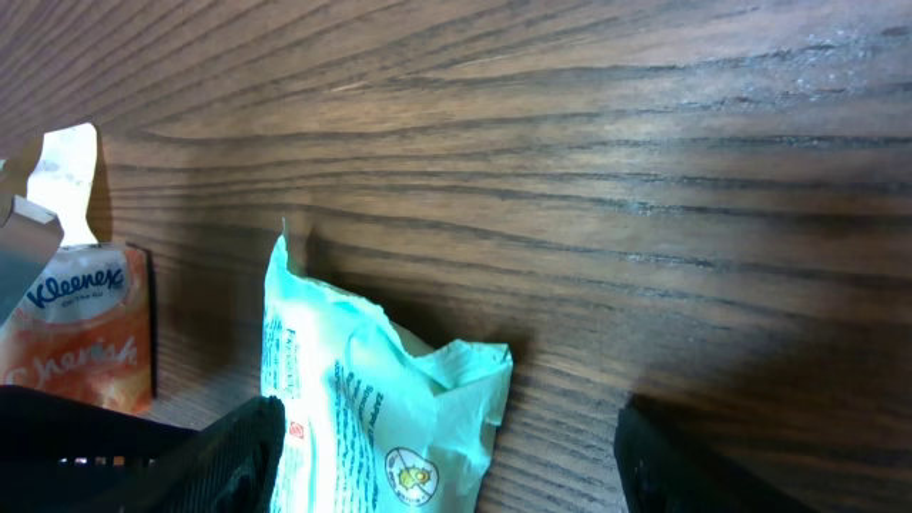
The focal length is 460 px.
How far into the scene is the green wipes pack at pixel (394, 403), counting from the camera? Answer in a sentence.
It's roughly 4.2 inches from the lens.
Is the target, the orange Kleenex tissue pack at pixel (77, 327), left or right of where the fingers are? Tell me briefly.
Going by the photo, left.
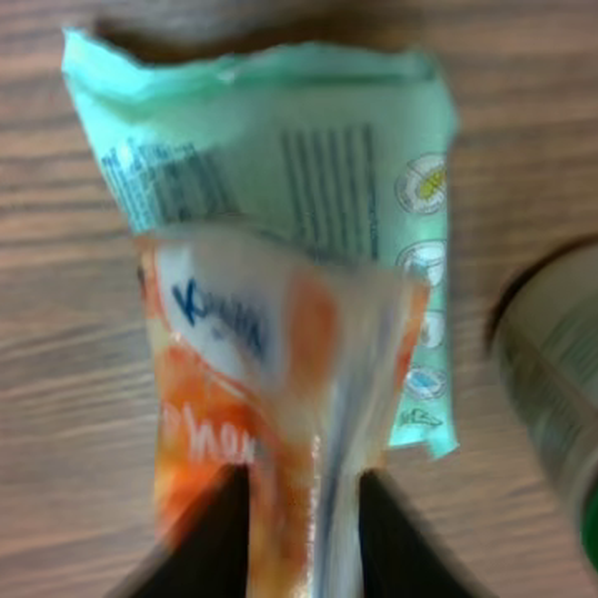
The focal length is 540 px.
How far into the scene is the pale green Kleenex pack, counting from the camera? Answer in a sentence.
It's roughly 3.9 inches from the lens.
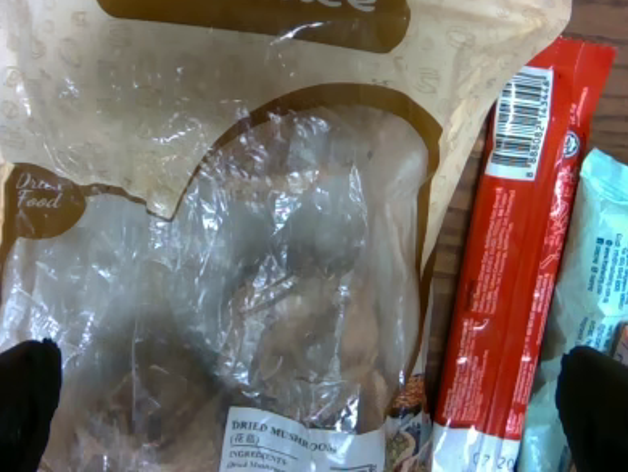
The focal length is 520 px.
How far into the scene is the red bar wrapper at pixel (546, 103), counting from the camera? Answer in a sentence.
It's roughly 5.8 inches from the lens.
